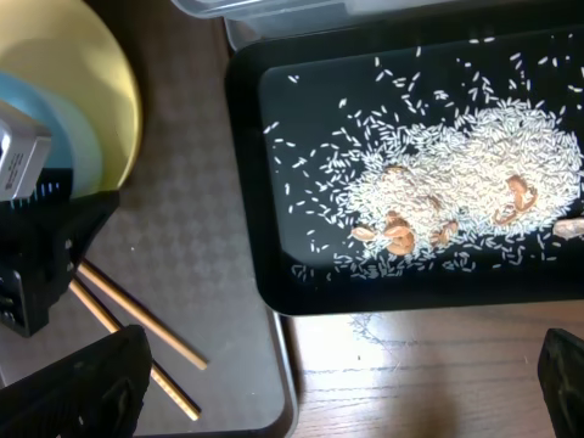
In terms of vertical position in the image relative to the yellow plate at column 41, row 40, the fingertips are further down.
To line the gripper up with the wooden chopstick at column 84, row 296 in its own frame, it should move 0.224 m to the left and 0.133 m down.
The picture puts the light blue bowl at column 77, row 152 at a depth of 0.287 m.
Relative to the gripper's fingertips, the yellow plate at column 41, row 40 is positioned 0.228 m to the left, 0.070 m up and 0.253 m forward.
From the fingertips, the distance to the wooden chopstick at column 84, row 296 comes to 0.334 m.
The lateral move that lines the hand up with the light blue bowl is 0.193 m to the left.
